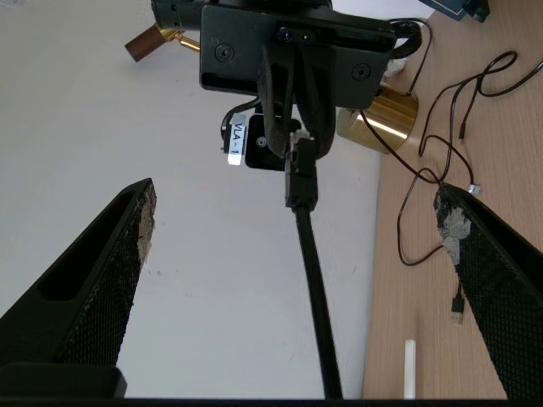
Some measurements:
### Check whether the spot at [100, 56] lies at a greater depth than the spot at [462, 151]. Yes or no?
Yes.

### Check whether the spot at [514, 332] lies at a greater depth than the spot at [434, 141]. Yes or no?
No.

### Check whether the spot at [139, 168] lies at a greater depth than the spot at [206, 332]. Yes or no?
Yes.

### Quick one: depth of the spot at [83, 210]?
52.6 cm.

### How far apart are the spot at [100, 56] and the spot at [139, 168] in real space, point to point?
24.2 cm.

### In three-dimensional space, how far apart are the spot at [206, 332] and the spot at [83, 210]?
25.2 cm.

